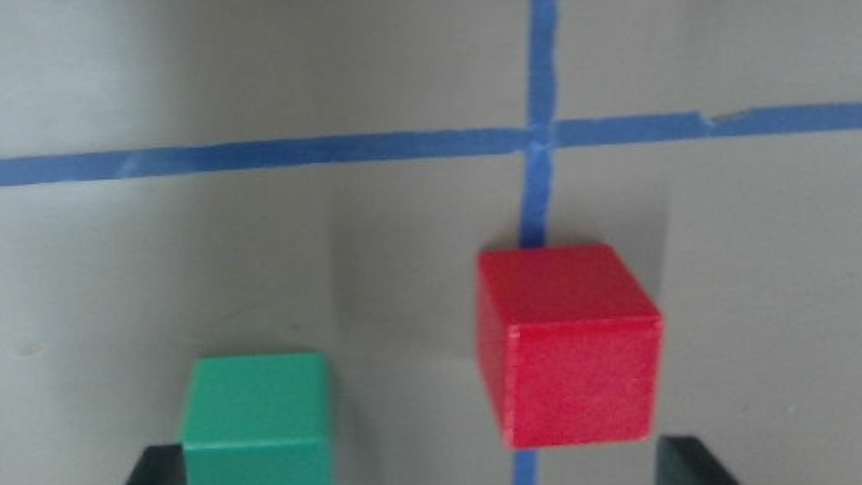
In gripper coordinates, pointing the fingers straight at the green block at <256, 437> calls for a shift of 1.8 in to the left and 1.4 in down.
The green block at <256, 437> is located 4.1 in from the end effector's fingertips.
